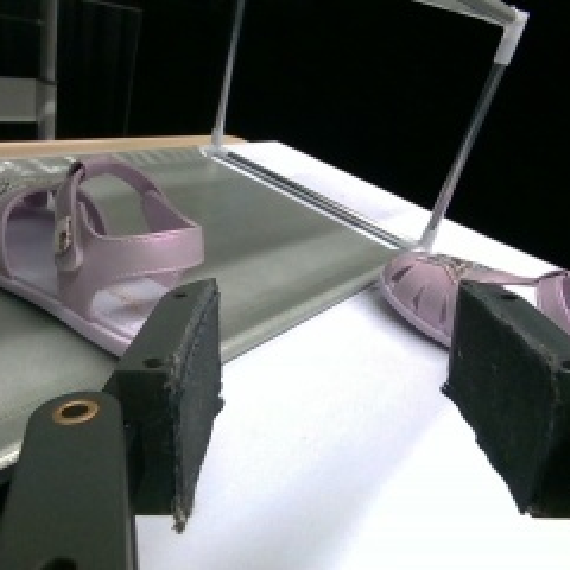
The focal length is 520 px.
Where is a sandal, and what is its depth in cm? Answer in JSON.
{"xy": [98, 279], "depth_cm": 22.2}
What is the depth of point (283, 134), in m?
1.54
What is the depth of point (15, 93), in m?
1.66
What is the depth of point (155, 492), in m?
0.08
